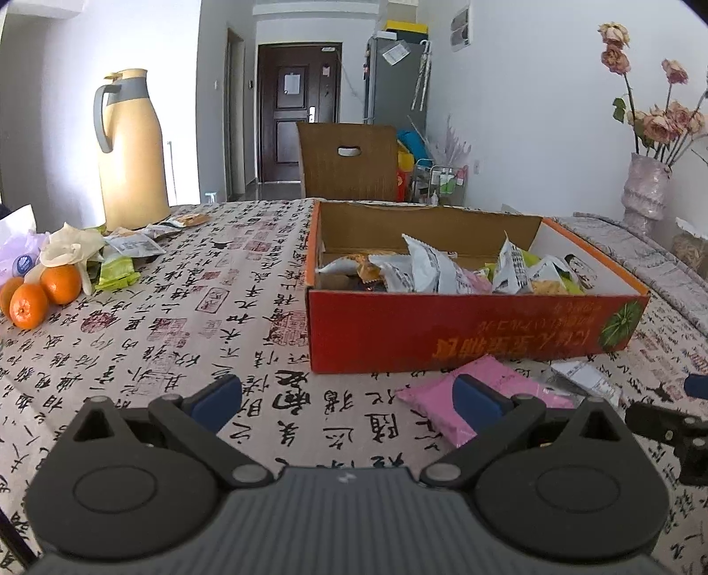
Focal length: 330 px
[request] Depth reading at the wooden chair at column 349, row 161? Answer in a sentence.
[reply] It's roughly 114.8 centimetres from the lens.
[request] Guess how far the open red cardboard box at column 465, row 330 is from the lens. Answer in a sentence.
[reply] I'd estimate 21.8 centimetres.
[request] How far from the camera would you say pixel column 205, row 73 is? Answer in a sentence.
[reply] It's roughly 217.4 centimetres from the lens.
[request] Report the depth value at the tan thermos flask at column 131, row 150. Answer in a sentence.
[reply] The tan thermos flask at column 131, row 150 sits about 45.1 centimetres away.
